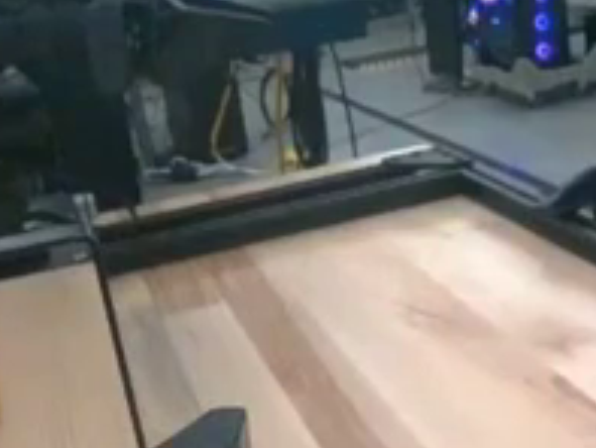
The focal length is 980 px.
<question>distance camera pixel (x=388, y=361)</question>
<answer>about 54.2 centimeters</answer>
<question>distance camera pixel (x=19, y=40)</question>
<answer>about 65.7 centimeters</answer>
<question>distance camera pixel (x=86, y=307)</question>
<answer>about 57.8 centimeters</answer>
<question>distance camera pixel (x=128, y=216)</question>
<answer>about 83.4 centimeters</answer>
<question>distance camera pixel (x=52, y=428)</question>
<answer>about 44.0 centimeters</answer>
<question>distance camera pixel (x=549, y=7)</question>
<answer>about 481.8 centimeters</answer>
